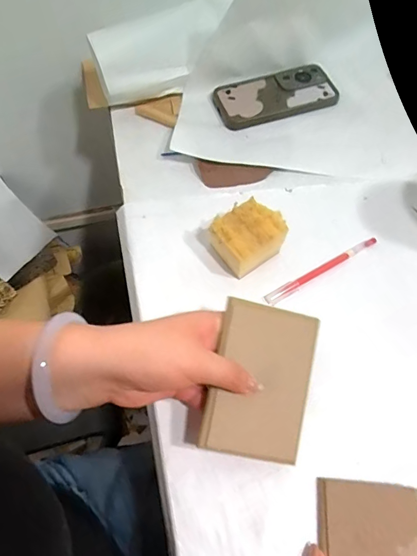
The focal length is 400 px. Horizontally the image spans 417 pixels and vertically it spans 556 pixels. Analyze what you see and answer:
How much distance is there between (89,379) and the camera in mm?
295

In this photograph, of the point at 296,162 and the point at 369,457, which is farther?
the point at 296,162

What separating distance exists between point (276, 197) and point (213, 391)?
0.251 m

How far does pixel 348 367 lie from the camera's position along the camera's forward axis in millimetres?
388

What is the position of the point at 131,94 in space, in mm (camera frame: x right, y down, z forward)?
(-102, -244, 536)

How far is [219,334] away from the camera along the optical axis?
33.3 centimetres

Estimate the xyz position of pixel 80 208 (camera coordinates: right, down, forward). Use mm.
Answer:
(-272, -147, 858)

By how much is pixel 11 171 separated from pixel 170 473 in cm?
60.6

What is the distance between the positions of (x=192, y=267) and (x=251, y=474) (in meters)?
0.210

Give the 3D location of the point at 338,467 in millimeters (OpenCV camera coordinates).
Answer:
(110, 161, 341)

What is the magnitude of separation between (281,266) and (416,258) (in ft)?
0.489

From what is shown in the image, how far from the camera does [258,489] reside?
33.5 centimetres

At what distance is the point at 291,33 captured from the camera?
54.4 cm

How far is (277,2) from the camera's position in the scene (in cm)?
50.1

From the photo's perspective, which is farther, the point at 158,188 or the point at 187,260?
the point at 158,188

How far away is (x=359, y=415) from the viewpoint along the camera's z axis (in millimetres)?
366

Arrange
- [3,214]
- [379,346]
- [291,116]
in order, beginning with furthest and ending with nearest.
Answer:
[3,214]
[291,116]
[379,346]

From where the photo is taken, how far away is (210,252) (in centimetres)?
44.9

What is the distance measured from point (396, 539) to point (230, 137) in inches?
17.98

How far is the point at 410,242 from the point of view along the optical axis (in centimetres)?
45.0

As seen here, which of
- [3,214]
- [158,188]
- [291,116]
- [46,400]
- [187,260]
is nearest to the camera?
[46,400]

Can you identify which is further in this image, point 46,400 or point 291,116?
point 291,116

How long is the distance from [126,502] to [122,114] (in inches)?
19.55
